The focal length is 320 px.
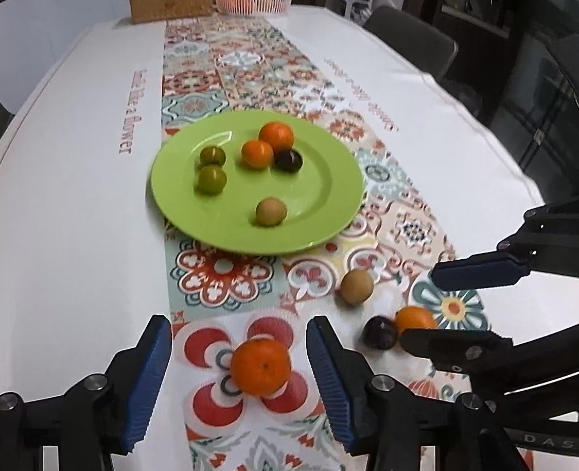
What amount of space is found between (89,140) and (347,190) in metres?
0.341

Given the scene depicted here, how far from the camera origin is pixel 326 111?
448mm

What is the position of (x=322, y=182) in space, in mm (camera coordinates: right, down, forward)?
(36, -56, 337)

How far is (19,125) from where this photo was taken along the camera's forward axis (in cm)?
37.3

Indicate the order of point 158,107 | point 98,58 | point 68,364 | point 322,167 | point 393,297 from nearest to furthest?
point 68,364 < point 393,297 < point 322,167 < point 158,107 < point 98,58

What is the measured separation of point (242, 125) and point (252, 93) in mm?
125

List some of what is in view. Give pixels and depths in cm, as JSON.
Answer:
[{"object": "patterned runner", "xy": [243, 62], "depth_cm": 54.1}, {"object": "green plate", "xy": [325, 201], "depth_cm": 31.4}, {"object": "tan fruit", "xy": [357, 286], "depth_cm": 24.7}, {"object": "orange", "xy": [261, 366], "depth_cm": 18.9}, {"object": "dark plum", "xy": [379, 333], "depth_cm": 22.7}, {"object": "woven box", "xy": [171, 3], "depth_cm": 71.3}]

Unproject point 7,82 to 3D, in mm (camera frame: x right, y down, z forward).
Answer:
(-1185, -697, 838)

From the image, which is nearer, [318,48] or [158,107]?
[158,107]

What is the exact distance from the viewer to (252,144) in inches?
12.71

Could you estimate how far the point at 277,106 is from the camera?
43.9 cm

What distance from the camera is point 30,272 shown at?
228 mm

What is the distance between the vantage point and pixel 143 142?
1.176 ft

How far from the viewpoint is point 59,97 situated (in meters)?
0.433

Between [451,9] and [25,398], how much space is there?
8.369 feet

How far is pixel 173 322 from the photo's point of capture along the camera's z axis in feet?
0.752

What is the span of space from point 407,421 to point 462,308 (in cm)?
25.2

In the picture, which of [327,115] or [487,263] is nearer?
[487,263]
